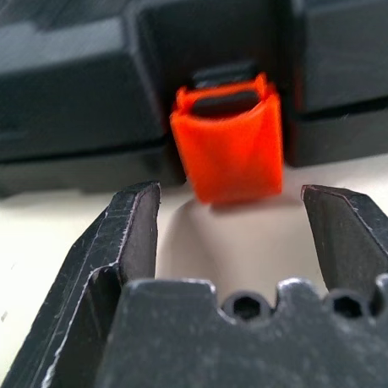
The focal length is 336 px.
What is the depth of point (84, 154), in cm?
9.8
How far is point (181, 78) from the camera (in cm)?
8.9
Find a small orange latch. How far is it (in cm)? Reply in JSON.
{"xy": [230, 142], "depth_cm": 8.4}
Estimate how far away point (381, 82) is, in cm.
8.3
